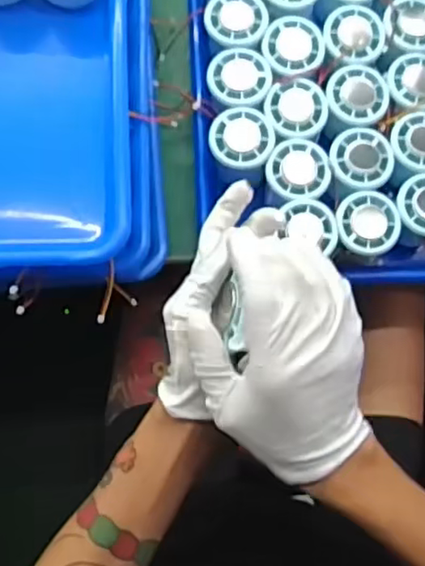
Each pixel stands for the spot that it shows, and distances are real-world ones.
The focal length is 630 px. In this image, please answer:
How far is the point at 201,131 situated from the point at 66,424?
0.536 m

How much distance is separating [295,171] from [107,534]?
329 millimetres

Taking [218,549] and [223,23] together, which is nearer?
[218,549]

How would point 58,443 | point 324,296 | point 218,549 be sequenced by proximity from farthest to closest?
point 58,443 → point 218,549 → point 324,296

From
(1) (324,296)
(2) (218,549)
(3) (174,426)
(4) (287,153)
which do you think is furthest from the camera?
(4) (287,153)

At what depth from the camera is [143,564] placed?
0.429 metres

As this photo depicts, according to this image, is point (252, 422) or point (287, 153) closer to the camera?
point (252, 422)

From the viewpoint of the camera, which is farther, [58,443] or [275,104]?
[58,443]

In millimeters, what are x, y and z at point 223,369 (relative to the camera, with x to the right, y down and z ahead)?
(7, 50, 363)

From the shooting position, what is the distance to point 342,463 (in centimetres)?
37.5

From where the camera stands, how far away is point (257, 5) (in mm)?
582

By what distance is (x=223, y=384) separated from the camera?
363 mm

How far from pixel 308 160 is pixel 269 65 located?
9.4 centimetres

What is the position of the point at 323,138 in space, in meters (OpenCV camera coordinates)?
(0.101, -0.129, 0.568)

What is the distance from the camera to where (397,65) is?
0.575m

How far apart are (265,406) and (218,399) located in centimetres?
2.8

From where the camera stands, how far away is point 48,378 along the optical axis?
37.12 inches

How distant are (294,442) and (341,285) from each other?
96mm

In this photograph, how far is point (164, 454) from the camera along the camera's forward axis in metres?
0.407

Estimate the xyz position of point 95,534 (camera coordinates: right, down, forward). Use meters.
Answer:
(-0.076, 0.166, 0.417)

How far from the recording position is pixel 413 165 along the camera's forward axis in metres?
0.551

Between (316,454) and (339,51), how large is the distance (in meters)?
0.381

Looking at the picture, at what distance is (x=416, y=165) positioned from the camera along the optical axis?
0.551 m
